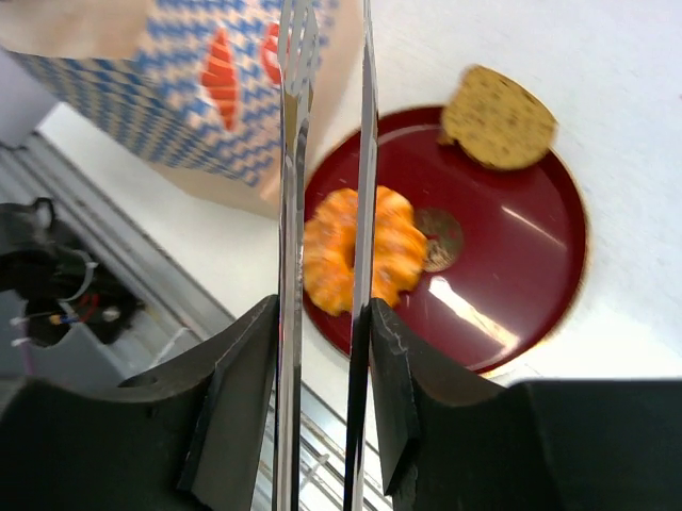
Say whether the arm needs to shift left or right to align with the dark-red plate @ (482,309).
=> right
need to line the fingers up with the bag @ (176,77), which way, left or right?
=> left
